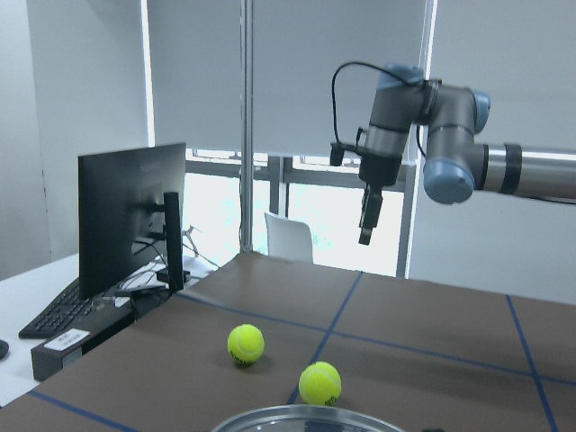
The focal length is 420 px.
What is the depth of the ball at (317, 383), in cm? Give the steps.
Physical span: about 6.4 cm
Edges: (299, 383), (340, 383)
Apparent span = 340 - 299 = 41 px
Depth = focal length * physical span / apparent span = 420 * 6.4 / 41 = 65.6 cm
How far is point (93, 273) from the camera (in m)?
0.907
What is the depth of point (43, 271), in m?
1.359
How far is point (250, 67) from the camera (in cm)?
120.2
